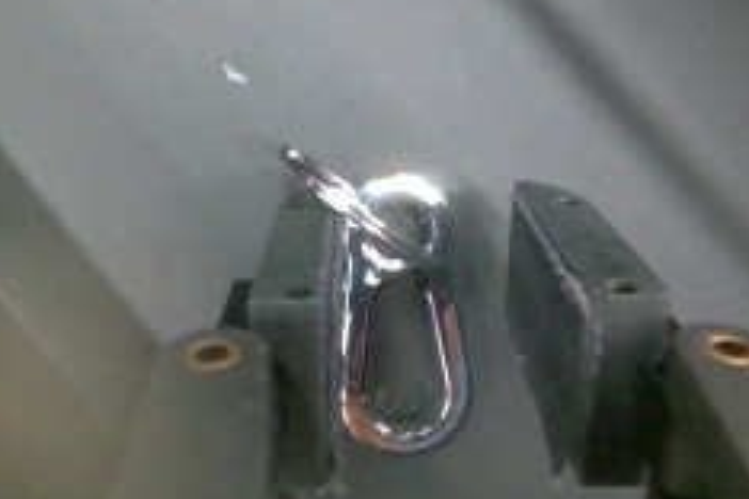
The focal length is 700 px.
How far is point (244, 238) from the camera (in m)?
0.122
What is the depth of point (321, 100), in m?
0.122
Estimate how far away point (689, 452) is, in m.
0.066
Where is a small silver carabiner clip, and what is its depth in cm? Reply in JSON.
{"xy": [388, 254], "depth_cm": 12.2}
